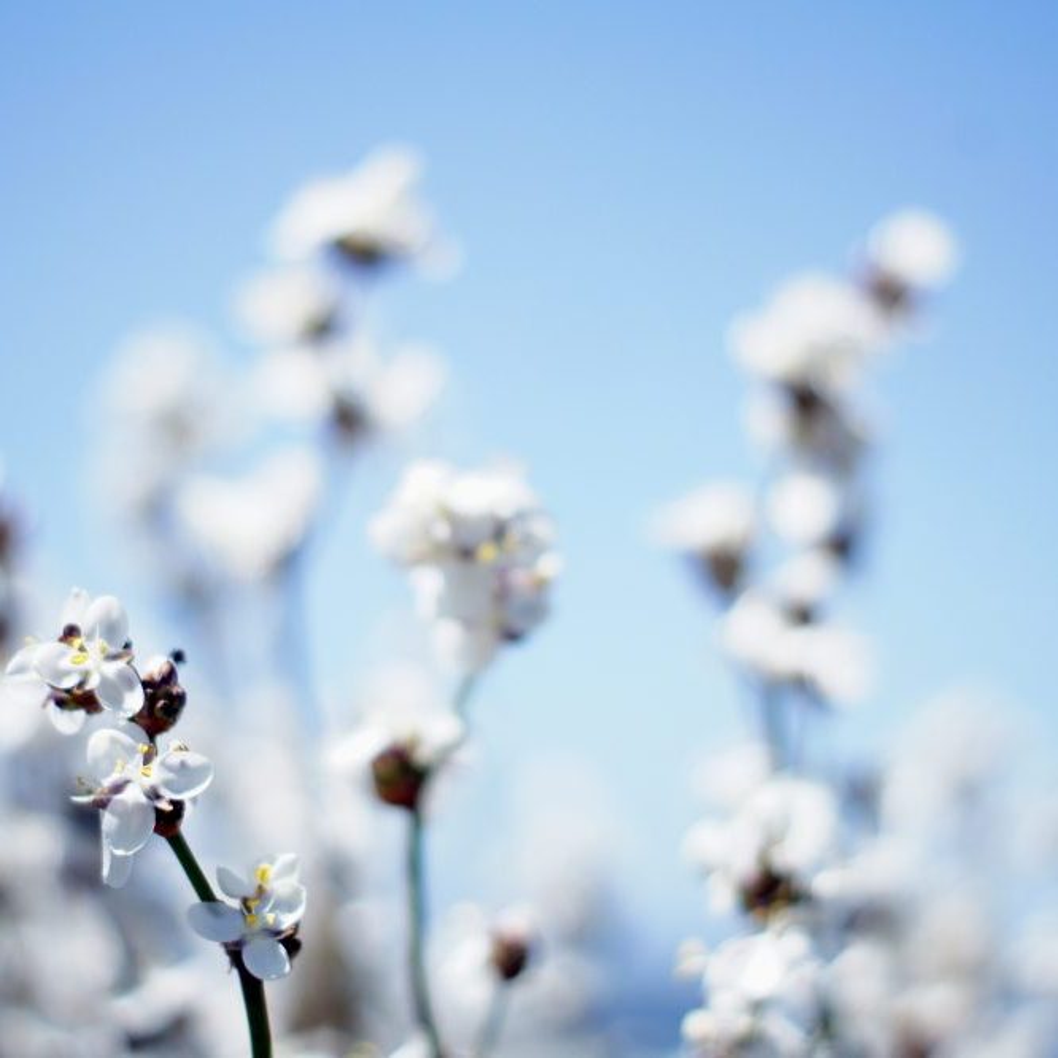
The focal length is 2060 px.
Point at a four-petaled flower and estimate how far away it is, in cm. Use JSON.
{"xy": [137, 791], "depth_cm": 18.7}
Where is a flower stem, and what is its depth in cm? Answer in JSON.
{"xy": [418, 933], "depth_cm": 25.2}
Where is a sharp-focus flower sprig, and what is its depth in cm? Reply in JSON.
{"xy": [256, 915], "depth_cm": 19.5}
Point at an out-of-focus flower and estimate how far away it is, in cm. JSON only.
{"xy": [471, 555], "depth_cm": 26.0}
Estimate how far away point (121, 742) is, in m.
0.189
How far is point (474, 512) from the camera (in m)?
0.256
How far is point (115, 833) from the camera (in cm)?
18.7
